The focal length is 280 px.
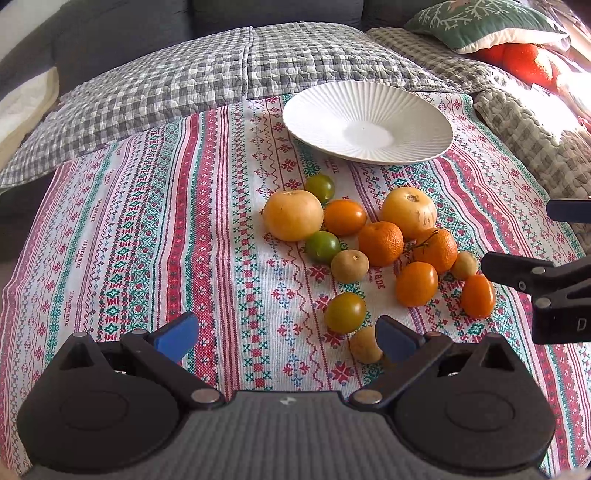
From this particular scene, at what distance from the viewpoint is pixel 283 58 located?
0.392m

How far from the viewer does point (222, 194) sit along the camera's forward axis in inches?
10.96

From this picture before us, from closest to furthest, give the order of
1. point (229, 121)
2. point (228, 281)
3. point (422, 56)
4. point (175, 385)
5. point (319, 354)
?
1. point (175, 385)
2. point (319, 354)
3. point (228, 281)
4. point (229, 121)
5. point (422, 56)

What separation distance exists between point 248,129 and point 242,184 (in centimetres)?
10.9

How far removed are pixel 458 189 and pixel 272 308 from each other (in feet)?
0.800

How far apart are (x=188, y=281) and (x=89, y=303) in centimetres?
11.7

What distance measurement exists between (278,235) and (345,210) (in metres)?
0.063

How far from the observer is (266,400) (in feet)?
0.201

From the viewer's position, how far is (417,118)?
0.308 meters

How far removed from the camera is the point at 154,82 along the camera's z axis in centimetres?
38.9

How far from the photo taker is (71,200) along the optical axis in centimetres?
32.5

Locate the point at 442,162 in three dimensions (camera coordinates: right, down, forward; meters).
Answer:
(0.186, -0.108, 0.280)

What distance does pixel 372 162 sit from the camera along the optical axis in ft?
0.788

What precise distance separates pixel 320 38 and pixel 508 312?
0.656 metres

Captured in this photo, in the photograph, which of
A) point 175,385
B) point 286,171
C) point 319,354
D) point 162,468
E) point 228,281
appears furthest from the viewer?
point 286,171

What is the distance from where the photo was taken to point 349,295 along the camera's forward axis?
19.0 centimetres

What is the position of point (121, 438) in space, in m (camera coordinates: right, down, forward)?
(-0.034, 0.039, 0.039)

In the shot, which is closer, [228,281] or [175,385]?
[175,385]

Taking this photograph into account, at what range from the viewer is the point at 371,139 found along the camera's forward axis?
318 mm

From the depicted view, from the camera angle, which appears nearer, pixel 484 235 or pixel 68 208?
pixel 484 235

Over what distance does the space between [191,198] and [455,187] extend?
0.297 meters

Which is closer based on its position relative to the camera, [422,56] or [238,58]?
[238,58]

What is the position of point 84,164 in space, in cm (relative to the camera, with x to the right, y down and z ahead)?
(-36.5, -16.0, 37.9)
